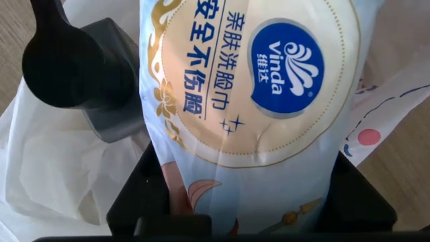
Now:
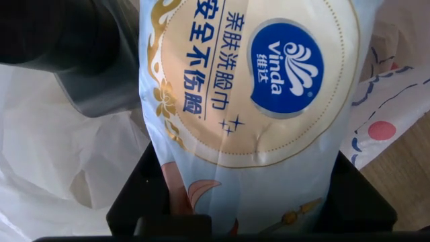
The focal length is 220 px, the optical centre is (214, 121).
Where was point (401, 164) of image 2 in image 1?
[377, 178]
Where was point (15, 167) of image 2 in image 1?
[30, 188]
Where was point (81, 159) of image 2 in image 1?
[89, 180]
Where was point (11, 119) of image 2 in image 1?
[28, 145]
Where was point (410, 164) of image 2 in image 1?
[386, 177]
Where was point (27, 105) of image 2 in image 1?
[43, 132]
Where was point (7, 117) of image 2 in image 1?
[25, 144]
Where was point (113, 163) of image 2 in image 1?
[118, 182]
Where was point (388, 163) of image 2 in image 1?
[366, 177]
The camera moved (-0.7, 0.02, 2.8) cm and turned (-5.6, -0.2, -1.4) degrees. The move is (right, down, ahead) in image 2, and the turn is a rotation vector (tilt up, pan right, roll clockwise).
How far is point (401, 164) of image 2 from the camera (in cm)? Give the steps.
Match in image 1: (377, 178)
Lens distortion: small
With the camera's turn undone = (377, 178) rotated by (5.6, 0.2, 1.4) degrees = (374, 160)
Shift in x = 374 - 401 = -27 px
Pixels from centre = 374 - 214 = 160 px
Depth = (focal length * move right - pixels from centre * move ahead) / shift = (220 * (-0.7) - 160 * 2.8) / (-27) = (-154 - 448) / (-27) = -602 / (-27) = 22.3 cm
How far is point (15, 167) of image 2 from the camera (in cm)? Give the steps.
Match in image 1: (30, 188)
Lens distortion: small
With the camera's turn undone = (30, 188) rotated by (5.6, 0.2, 1.4) degrees = (34, 161)
Shift in x = 34 - 15 = 19 px
Pixels from centre = 34 - 214 = -180 px
Depth = (focal length * move right - pixels from centre * move ahead) / shift = (220 * (-0.7) - (-180) * 2.8) / 19 = (-154 - (-504)) / 19 = 350 / 19 = 18.4 cm
